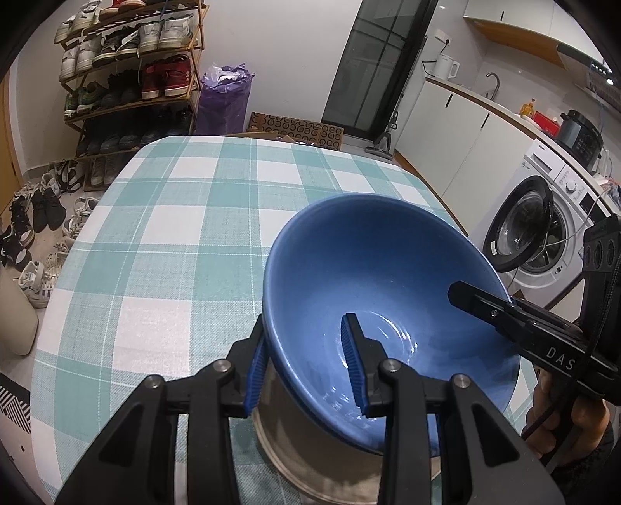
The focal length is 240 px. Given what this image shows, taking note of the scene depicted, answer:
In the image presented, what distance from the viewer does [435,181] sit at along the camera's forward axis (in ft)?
4.972

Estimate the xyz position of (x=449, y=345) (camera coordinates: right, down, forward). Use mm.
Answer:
(113, 70, 158)

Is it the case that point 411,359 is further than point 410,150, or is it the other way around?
point 410,150

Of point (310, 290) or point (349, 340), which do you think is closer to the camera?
point (349, 340)

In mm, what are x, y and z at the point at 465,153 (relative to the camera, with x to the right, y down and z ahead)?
(1030, -688, 1205)

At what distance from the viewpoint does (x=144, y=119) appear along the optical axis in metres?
0.765

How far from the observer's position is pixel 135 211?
0.259m

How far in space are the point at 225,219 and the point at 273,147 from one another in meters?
0.265

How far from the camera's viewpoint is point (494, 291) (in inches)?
5.52

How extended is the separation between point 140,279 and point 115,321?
5.4 cm

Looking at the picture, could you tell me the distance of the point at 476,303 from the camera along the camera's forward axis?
130mm

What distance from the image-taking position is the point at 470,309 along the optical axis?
0.436 ft

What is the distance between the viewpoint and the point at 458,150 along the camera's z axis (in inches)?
49.86

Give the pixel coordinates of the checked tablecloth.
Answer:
(175, 241)

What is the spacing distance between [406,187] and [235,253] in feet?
1.445

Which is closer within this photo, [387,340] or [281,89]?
[387,340]

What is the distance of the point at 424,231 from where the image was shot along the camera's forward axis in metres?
0.178

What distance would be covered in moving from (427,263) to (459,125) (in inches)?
65.56

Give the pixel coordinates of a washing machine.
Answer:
(543, 233)
